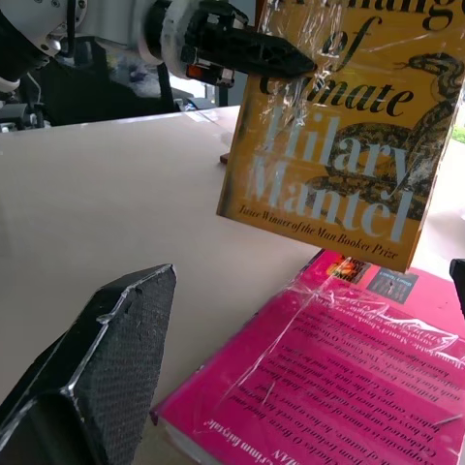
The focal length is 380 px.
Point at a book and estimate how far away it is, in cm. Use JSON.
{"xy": [338, 145], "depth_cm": 26.6}
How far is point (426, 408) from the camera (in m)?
0.212
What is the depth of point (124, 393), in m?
0.069
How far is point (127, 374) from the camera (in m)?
0.071
